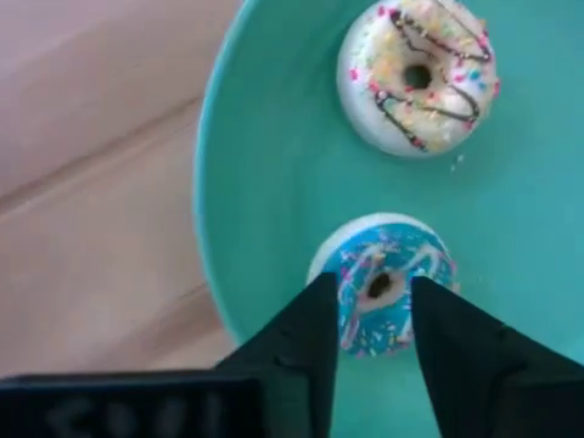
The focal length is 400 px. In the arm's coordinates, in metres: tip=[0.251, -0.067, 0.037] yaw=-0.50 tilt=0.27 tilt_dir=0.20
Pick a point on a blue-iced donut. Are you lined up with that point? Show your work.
Blue-iced donut: pixel (380, 270)
Spot straight below the gripper: (372, 282)
Offset right in the image ≈ 0.003 m
Offset up in the image ≈ 0.004 m
Image right, in the arm's axes = (cos(yaw), sin(yaw)) = (cos(-0.50), sin(-0.50)) = (0.878, -0.479)
Image up, in the arm's axes = (-sin(yaw), cos(yaw)) = (0.479, 0.878)
Move = offset right × image right + offset up × image up = 0.003 × (0.878, -0.479) + 0.004 × (0.479, 0.878) = (0.005, 0.002) m
Goal = tip + move = (0.251, -0.067) + (0.005, 0.002) = (0.256, -0.065) m
Distance to move = √(0.005² + 0.002²) = 0.005 m
Lined up (within 0.02 m)? 0.005 < 0.02, so yes
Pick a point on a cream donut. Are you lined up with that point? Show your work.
Cream donut: pixel (420, 76)
Spot straight below the gripper: (372, 282)
Offset right in the image ≈ 0.015 m
Offset up in the image ≈ 0.061 m
Image right, in the arm's axes = (cos(yaw), sin(yaw)) = (cos(-0.50), sin(-0.50)) = (0.878, -0.479)
Image up, in the arm's axes = (-sin(yaw), cos(yaw)) = (0.479, 0.878)
Move = offset right × image right + offset up × image up = 0.015 × (0.878, -0.479) + 0.061 × (0.479, 0.878) = (0.042, 0.046) m
Goal = tip + move = (0.251, -0.067) + (0.042, 0.046) = (0.293, -0.021) m
Distance to move = √(0.042² + 0.046²) = 0.062 m
Lined up (within 0.02 m)? 0.062 ≥ 0.02, so no
